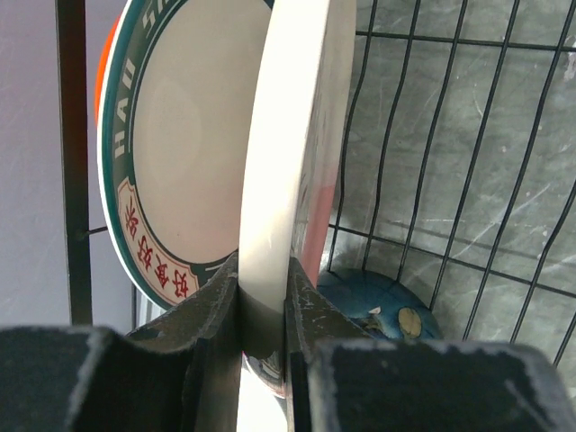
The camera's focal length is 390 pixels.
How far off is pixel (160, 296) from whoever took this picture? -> 0.174 meters.
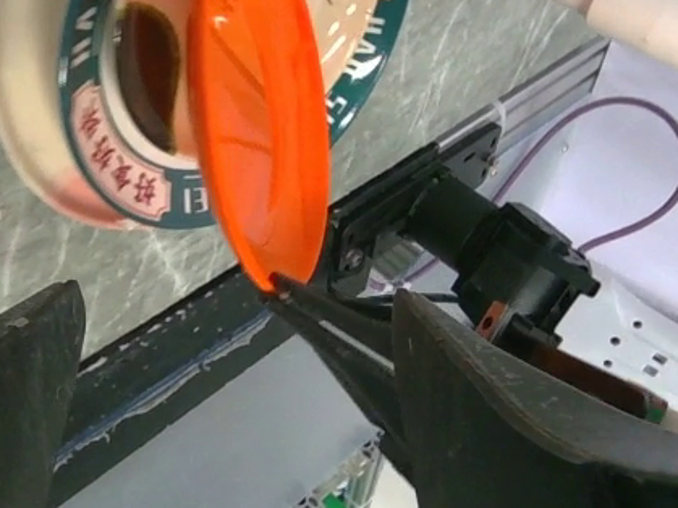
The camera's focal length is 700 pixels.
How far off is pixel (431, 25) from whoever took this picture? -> 0.463 meters.
